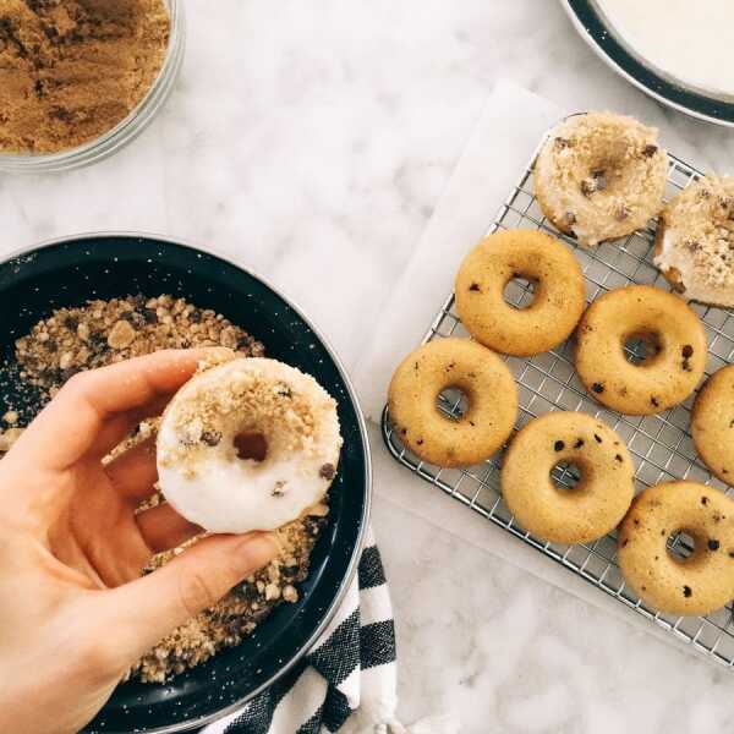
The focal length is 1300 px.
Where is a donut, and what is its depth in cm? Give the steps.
Pixel: (247, 445)
Edge pixels: (162, 489), (335, 404)
Apparent size = √((335 − 162)² + (489 − 404)²) = 193 px
Real size ≈ 7.3 cm
Distance from the camera = focal length × real size / apparent size = 1300 × 7.3 / 193 = 49.2 cm
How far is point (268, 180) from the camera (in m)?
0.625
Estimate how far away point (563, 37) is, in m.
0.634
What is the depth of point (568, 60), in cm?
63.4
